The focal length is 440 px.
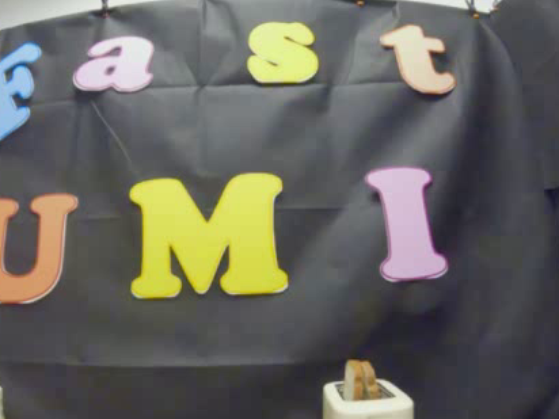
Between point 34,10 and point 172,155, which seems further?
point 34,10

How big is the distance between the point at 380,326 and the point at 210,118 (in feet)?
2.212

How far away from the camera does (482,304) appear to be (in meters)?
0.925

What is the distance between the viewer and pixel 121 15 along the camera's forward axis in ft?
3.727

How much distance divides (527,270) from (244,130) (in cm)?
77.0

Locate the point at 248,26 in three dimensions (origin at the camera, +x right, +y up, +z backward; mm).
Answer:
(-75, 599, -1129)

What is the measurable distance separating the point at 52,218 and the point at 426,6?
4.216 feet

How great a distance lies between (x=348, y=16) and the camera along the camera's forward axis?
1.164 metres

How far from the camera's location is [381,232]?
966 millimetres

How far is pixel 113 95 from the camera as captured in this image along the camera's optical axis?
3.411 feet

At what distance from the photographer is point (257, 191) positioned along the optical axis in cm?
98.6

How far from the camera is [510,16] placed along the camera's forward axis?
1064mm

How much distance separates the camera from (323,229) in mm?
966

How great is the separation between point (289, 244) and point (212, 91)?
0.481 metres

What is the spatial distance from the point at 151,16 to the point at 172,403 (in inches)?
46.64

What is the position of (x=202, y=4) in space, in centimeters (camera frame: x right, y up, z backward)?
(-21.0, 71.2, -115.0)

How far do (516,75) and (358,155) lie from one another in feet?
1.975

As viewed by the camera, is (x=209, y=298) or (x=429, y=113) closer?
(x=209, y=298)

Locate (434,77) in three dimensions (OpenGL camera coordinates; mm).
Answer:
(417, 423, -1085)

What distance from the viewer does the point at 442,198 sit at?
3.232 ft
